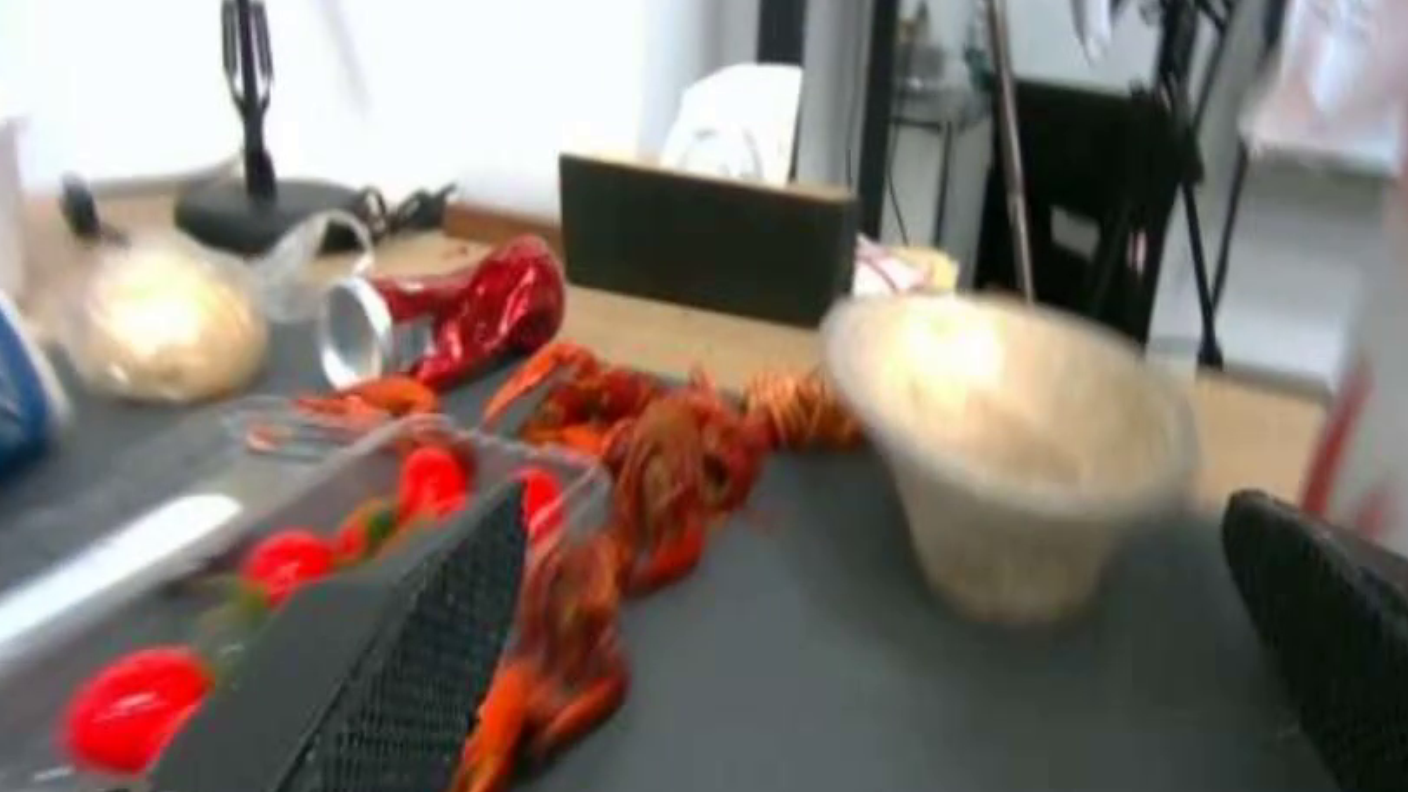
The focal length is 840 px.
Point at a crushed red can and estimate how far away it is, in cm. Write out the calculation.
Location: (448, 327)
Endpoints: (320, 351), (565, 293)
Size in the image = sqrt((565 - 320)^2 + (351 - 293)^2) = 252 px
Physical size: about 14.7 cm
Distance from the camera = focal length * physical size / size in the image = 840 * 14.7 / 252 = 49.0 cm
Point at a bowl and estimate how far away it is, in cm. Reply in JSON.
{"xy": [1026, 431], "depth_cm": 42.4}
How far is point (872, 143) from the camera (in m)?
1.320
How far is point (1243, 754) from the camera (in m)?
0.291
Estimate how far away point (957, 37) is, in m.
2.502
